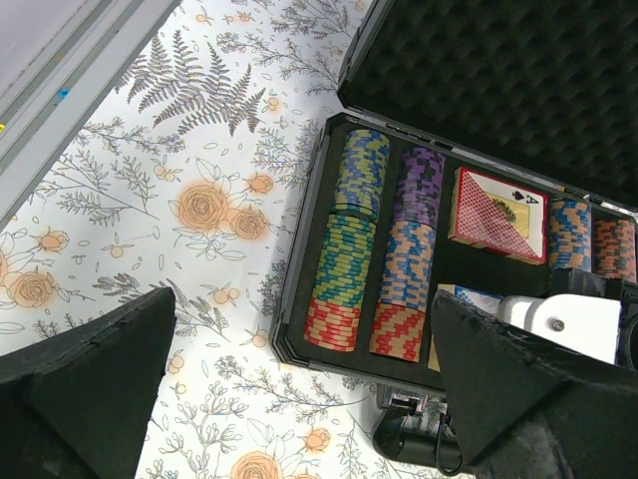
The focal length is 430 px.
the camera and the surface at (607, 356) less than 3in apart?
Nope
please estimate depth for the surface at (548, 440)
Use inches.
3.0in
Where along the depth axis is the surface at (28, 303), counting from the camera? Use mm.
307mm
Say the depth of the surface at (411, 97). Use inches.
14.2in
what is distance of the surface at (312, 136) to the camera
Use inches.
16.1in
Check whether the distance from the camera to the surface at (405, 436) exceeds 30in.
Nope
